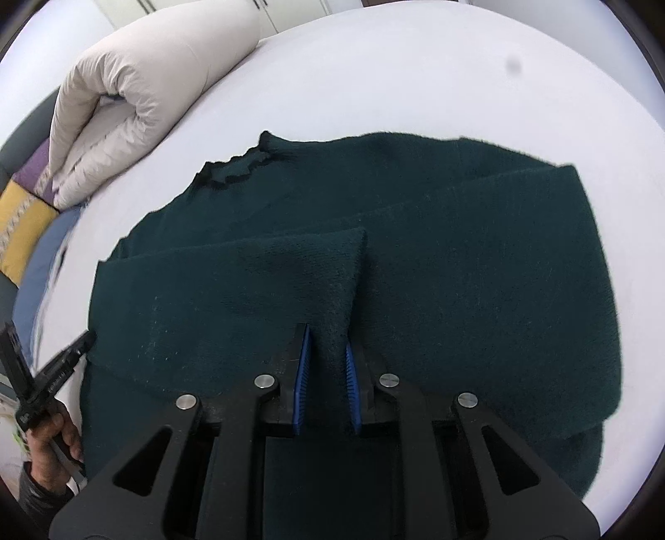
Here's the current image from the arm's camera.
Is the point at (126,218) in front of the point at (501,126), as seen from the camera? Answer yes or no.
No.
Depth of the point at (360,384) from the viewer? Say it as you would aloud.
Three inches.
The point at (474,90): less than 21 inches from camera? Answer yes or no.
Yes.
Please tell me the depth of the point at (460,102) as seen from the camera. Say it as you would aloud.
Nine inches.
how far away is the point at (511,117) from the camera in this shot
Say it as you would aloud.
Eight inches.
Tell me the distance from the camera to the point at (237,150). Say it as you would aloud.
Thirteen inches.
